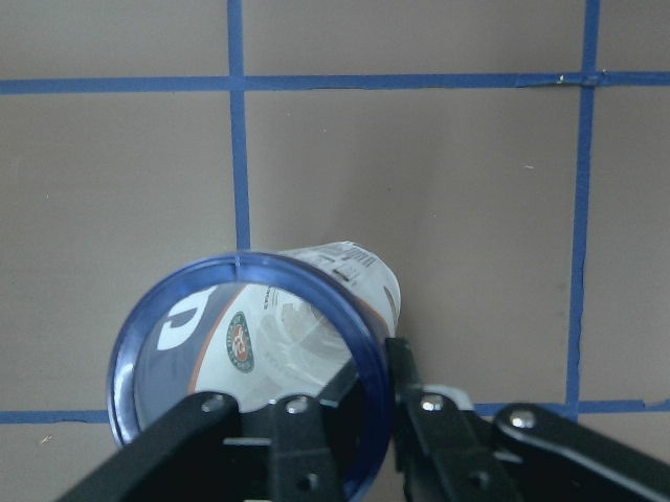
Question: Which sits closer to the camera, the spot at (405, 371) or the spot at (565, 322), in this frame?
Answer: The spot at (405, 371)

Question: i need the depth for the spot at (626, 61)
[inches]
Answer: Approximately 13.5 inches

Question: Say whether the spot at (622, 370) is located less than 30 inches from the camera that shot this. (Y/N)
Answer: Y

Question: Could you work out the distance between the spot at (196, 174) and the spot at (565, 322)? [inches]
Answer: Approximately 11.3 inches

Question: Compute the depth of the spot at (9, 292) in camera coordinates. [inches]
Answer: Approximately 13.9 inches

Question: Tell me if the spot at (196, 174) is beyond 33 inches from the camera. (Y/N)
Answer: N

